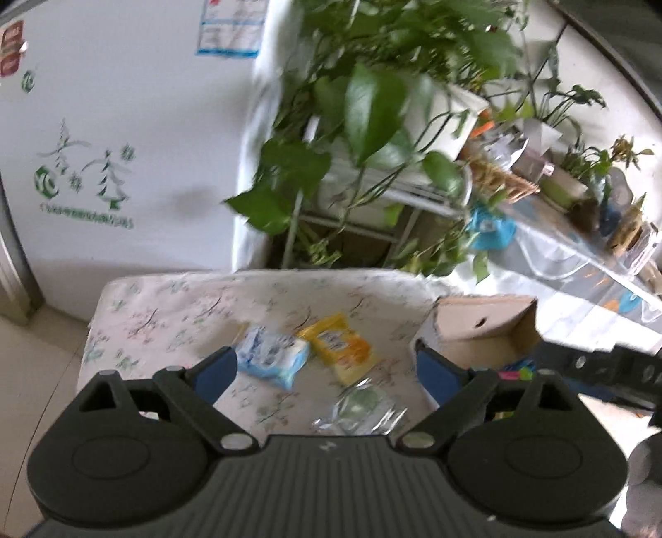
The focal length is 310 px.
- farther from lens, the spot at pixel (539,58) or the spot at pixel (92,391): the spot at pixel (539,58)
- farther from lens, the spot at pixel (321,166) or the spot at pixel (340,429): the spot at pixel (321,166)
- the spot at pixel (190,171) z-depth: 30.8 cm
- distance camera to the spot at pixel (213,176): 31.3 cm
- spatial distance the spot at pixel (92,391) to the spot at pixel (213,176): 29.2 cm
